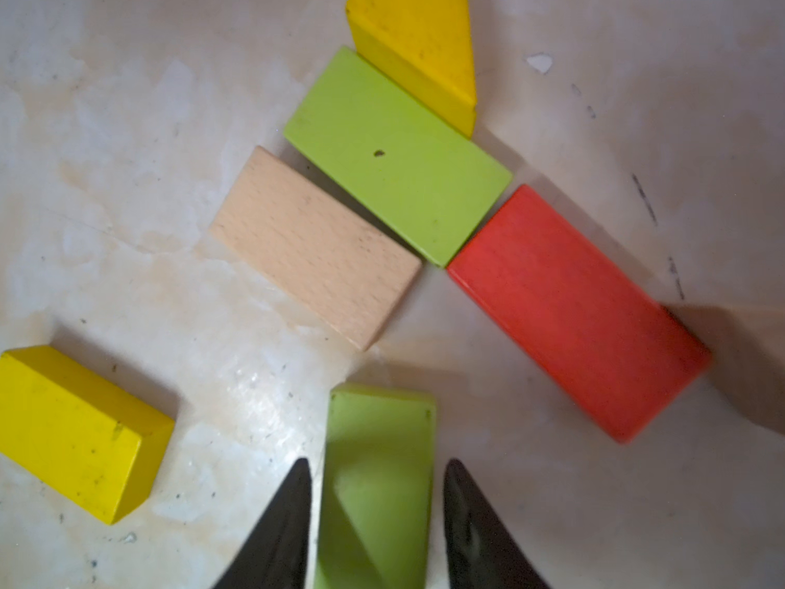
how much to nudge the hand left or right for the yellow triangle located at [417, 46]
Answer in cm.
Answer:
1.1 centimeters to the right
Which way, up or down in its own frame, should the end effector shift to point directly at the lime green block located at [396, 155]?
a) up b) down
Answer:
a)
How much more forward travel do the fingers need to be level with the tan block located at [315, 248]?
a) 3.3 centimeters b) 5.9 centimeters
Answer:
a)
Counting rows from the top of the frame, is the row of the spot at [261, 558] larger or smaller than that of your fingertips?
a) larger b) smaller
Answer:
a)
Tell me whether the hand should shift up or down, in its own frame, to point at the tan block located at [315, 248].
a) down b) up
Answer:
b)
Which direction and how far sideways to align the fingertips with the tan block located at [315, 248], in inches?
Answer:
0.6 inches to the left
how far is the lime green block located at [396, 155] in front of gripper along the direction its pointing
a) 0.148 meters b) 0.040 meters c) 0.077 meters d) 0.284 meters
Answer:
b)
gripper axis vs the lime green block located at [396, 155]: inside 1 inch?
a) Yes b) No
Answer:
b)
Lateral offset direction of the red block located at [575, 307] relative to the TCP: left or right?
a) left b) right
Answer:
b)
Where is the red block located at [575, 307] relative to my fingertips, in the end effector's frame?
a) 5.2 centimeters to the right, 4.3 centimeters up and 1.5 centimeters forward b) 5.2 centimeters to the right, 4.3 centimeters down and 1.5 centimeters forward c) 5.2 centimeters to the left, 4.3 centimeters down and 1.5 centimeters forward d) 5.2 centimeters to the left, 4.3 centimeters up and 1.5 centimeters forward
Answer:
a)
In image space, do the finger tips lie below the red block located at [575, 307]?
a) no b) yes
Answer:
b)
